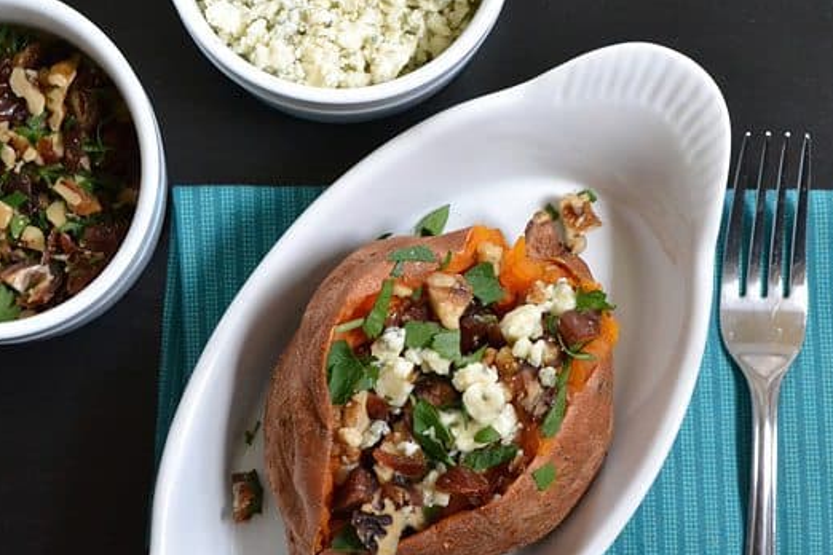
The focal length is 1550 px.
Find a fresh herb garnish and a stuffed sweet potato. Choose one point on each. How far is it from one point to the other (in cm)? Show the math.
Fresh herb garnish: pixel (557, 404), depth ≈ 40.5 cm
Stuffed sweet potato: pixel (439, 402), depth ≈ 40.3 cm
Offset in the image plane ≈ 3.1 cm
Depth offset = 40.5 - 40.3 = 0.2 cm
Total distance = sqrt(offset in the image plane^2 + depth offset^2) = sqrt(3.1^2 + 0.2^2) = 3.1 cm
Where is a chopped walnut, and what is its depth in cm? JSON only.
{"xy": [576, 220], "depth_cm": 44.9}
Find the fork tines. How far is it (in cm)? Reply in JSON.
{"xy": [761, 235], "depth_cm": 45.5}
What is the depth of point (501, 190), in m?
0.46
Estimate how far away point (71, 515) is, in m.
0.47
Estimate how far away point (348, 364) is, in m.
0.40
